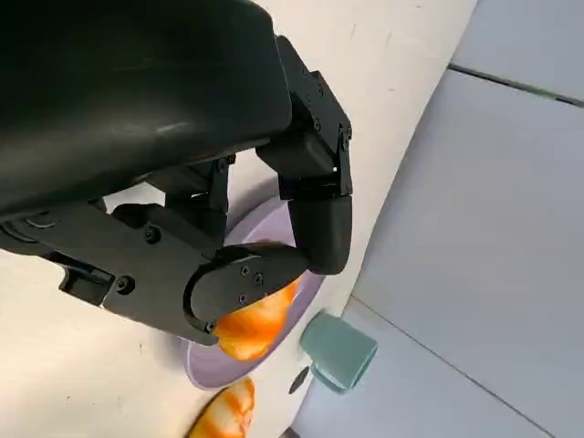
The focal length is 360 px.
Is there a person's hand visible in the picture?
No, none is visible.

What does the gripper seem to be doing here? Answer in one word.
Grasping

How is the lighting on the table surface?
Bright, nearly washed out

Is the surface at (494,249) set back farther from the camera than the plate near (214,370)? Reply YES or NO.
YES

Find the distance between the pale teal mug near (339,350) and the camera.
19.5 inches

